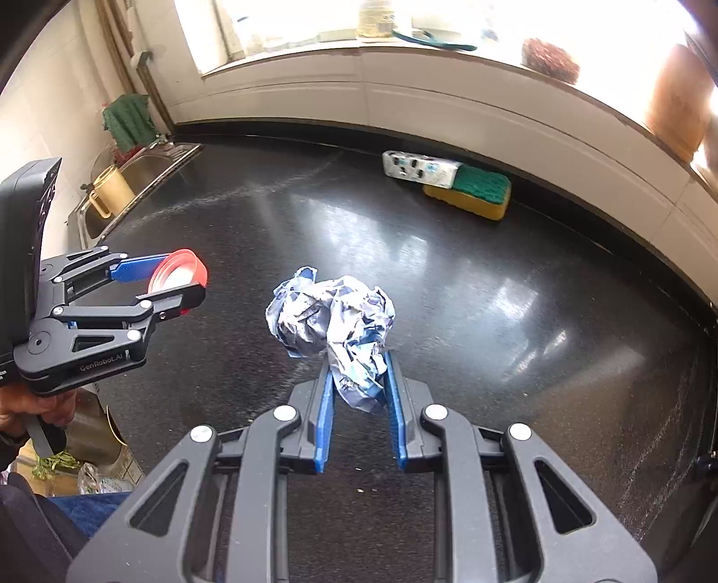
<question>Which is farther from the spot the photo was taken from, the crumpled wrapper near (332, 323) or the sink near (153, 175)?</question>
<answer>sink</answer>
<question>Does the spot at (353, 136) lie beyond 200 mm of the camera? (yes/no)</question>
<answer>Yes.</answer>
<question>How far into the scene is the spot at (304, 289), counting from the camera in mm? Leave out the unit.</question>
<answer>118</answer>
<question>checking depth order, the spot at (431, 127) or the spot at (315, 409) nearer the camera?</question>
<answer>spot at (315, 409)</answer>
